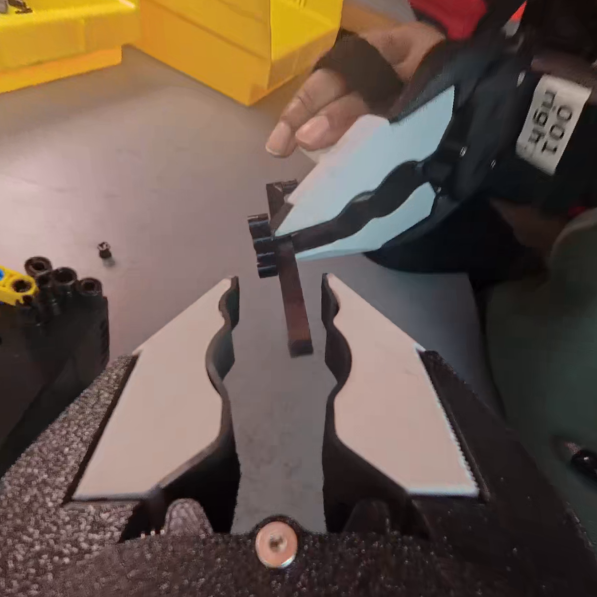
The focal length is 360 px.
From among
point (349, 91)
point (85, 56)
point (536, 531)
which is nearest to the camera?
point (536, 531)

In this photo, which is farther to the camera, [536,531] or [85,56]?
[85,56]

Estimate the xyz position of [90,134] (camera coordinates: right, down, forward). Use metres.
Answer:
(-0.165, -0.129, 0.284)

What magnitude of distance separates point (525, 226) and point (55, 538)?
16.26 inches

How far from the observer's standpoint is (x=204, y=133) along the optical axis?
33.4 centimetres

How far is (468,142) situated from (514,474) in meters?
0.171

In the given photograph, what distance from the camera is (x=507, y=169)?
240 mm

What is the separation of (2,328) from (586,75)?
263 millimetres

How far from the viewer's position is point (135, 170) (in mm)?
275

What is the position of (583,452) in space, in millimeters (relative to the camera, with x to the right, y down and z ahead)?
(135, 74, 171)

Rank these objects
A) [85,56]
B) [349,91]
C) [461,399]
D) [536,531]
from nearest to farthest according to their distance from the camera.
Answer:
[536,531] → [461,399] → [349,91] → [85,56]

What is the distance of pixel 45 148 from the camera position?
0.853 feet

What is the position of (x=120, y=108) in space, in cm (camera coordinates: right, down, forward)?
(-15.7, -16.5, 31.7)

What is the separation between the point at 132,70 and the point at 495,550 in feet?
1.478

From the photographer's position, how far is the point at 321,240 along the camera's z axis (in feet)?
0.537

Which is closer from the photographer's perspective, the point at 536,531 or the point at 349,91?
the point at 536,531

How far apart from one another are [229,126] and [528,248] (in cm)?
30.9

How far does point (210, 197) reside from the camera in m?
0.282

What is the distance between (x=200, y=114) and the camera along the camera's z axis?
13.81 inches

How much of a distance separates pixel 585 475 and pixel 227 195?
28.3 centimetres

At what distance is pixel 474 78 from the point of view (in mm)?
168

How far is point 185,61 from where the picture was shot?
1.237 ft
